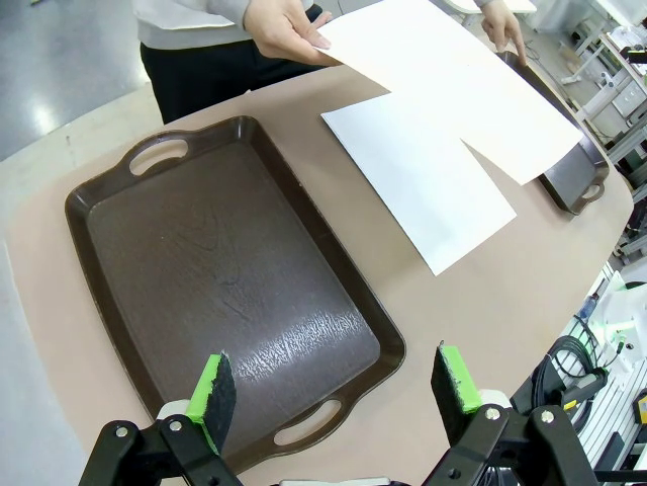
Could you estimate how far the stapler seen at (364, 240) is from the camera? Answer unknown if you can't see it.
unknown
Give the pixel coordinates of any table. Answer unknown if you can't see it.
(485, 323)
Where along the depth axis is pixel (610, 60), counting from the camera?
~2494 mm
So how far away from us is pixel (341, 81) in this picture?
~583 mm
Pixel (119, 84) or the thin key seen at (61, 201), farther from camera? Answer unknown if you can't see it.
unknown
